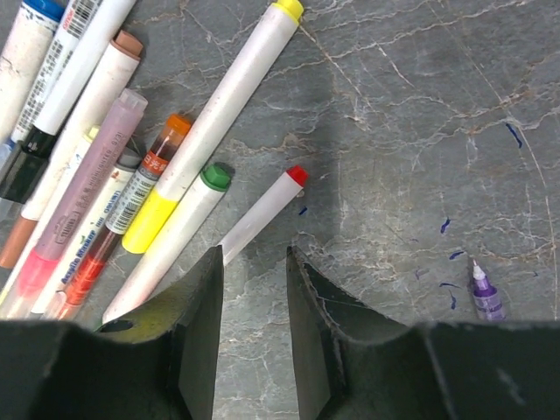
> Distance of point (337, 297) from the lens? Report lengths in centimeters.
It's about 9.4 centimeters away.
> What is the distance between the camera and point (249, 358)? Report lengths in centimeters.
It's roughly 18.0 centimeters from the lens.
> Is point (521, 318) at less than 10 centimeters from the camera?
no
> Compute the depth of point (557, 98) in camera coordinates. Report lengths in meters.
I'd say 0.146 meters.
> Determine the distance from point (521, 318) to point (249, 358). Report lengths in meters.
Around 0.120 meters.
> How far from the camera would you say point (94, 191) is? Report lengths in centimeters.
Roughly 15.0 centimeters.
